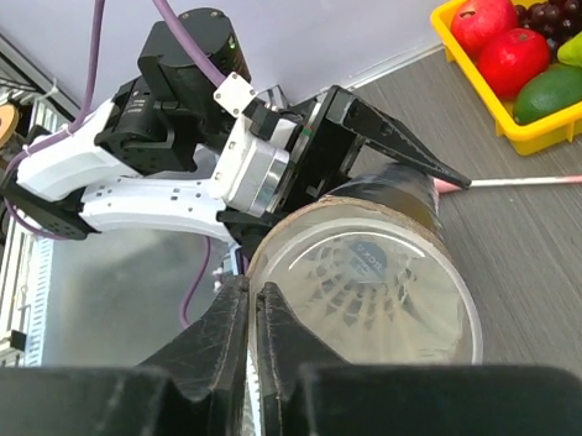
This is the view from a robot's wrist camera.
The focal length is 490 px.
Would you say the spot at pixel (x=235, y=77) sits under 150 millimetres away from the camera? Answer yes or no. No
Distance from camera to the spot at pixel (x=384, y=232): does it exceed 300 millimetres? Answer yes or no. No
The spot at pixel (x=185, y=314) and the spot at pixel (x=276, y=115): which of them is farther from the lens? The spot at pixel (x=185, y=314)
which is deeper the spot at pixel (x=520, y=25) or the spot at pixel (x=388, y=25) The spot at pixel (x=388, y=25)
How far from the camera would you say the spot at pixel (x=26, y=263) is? 826 millimetres
